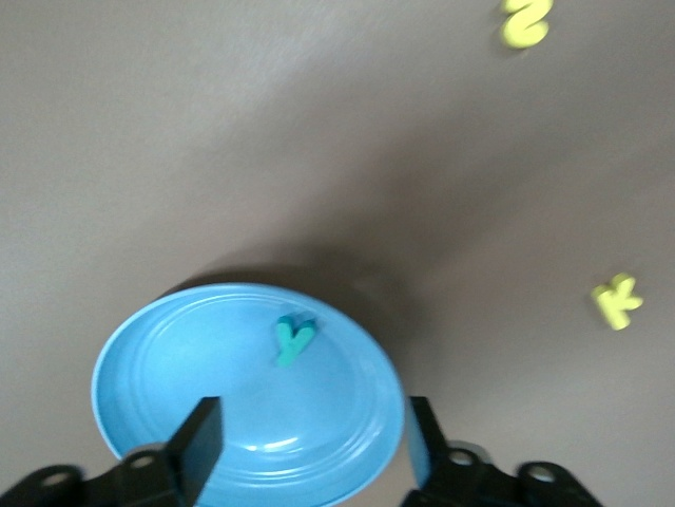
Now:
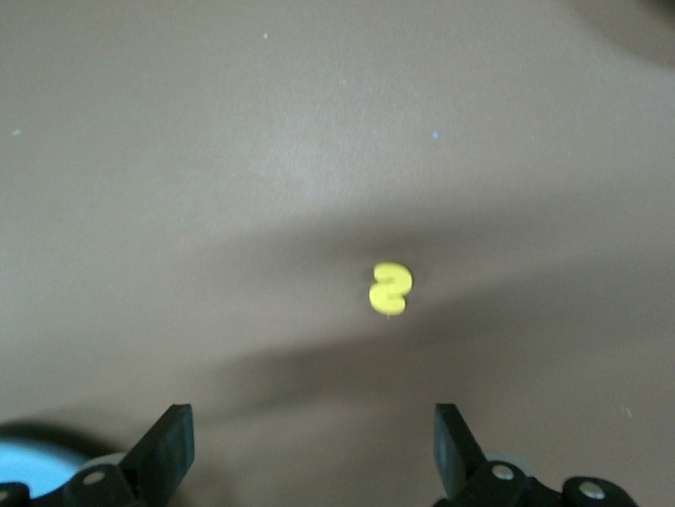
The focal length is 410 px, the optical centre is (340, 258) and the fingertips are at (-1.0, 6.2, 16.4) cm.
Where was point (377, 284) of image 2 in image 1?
[513, 14]
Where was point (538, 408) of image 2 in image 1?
out of view
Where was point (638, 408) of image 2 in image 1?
out of view
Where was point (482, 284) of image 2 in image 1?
out of view
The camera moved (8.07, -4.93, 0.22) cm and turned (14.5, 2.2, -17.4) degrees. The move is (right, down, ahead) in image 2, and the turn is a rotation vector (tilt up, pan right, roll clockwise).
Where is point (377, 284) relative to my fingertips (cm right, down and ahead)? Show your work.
Match in image 1: (513, 14)
Lens distortion: small
Without the rotation = (513, 14) rotated by (-14.5, -2.2, 17.4) degrees = (524, 191)
Disparity in x = 524 - 377 = 147 px
Pixels from centre = 524 - 340 = 184 px
Depth = (focal length * move right - pixels from centre * move ahead) / disparity = (410 * 8.07 - 184 * 0.22) / 147 = (3308.7 - 40.48) / 147 = 3268.22 / 147 = 22.2 cm
Right of the camera = (x - centre x) * depth / focal length = (377 - 340) * 22.2 / 410 = 2.0 cm
Down from the camera = (y - centre y) * depth / focal length = (284 - 258) * 22.2 / 410 = 1.4 cm
From the fingertips = (right, down, depth) - fingertips = (2.0, 1.4, 22.2) - (-1.0, 6.2, 16.4) = (3.0, -4.8, 5.8) cm
Between the fingers? no
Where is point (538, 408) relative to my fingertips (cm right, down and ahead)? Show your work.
Match in image 1: out of view, so can't triangulate
Depth by eye: about 22.2 cm
Right of the camera = (x - centre x) * depth / focal length = (538 - 340) * 22.2 / 410 = 10.7 cm
Down from the camera = (y - centre y) * depth / focal length = (408 - 258) * 22.2 / 410 = 8.1 cm
From the fingertips = (right, down, depth) - fingertips = (10.7, 8.1, 22.2) - (-1.0, 6.2, 16.4) = (11.7, 1.9, 5.8) cm
Between the fingers? no
